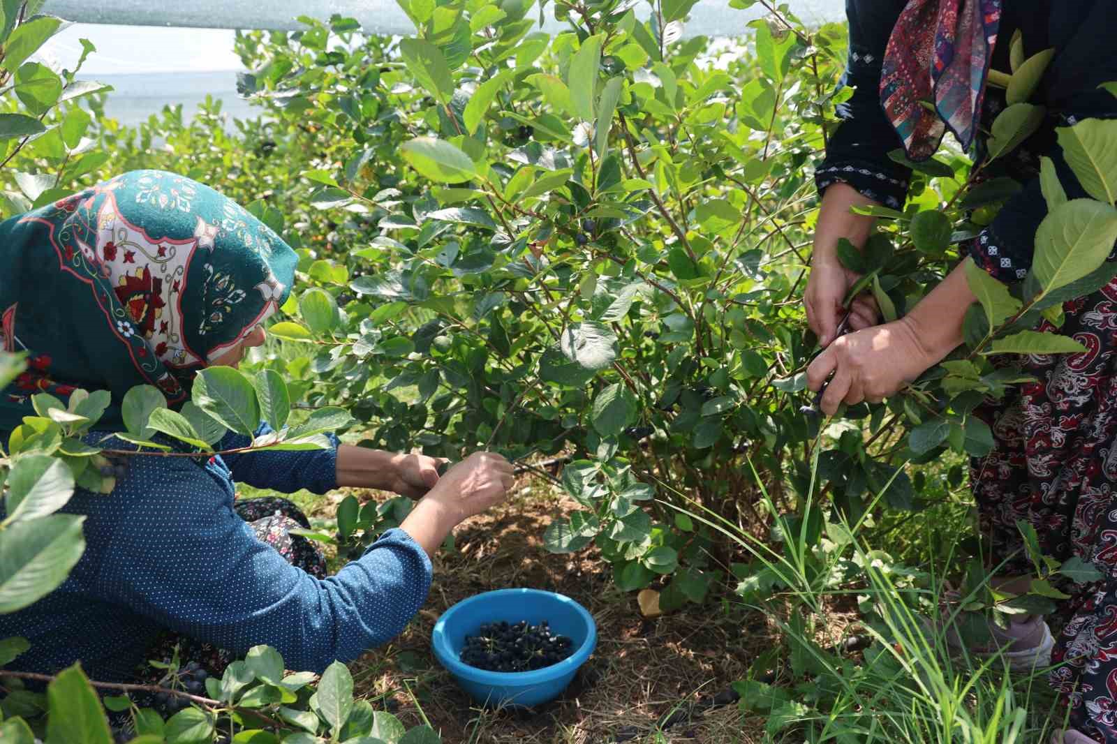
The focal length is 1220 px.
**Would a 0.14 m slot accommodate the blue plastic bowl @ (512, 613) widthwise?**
No.

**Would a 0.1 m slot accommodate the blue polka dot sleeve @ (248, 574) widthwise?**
No.

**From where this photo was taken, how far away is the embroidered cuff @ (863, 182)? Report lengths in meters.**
1.32 m.

